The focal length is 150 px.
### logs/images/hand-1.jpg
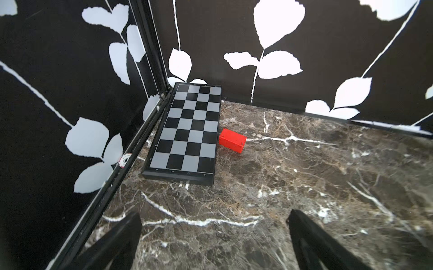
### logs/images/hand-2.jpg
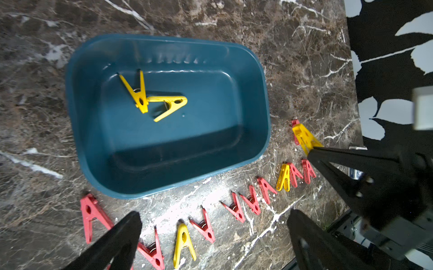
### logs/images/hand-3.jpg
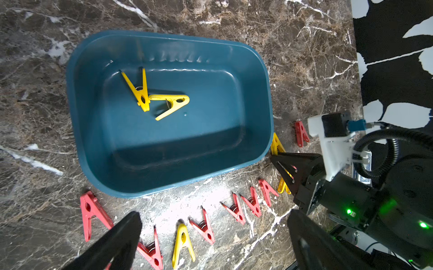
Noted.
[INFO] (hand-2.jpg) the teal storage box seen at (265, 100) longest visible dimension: 25 cm
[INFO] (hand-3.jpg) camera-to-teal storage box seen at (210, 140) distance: 26 cm
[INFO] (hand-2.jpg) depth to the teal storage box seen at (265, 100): 24 cm
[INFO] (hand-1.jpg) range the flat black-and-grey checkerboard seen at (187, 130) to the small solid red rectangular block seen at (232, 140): 11 cm
